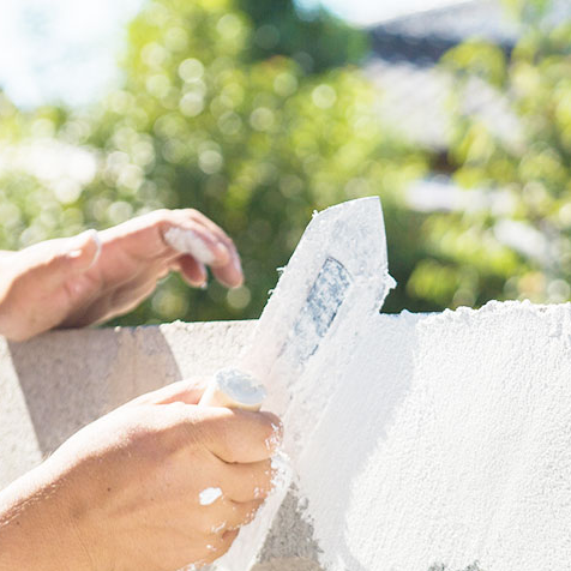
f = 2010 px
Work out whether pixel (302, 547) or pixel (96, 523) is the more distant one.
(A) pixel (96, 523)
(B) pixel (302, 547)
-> B
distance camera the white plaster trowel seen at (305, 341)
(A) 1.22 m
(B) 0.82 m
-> A
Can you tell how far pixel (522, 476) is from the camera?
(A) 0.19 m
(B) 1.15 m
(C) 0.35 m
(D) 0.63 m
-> B
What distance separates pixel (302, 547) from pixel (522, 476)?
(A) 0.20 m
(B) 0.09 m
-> A
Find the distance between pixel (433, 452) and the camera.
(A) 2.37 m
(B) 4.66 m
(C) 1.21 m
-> C
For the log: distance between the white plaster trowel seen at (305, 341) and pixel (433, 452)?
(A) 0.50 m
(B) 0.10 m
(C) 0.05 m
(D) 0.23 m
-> B
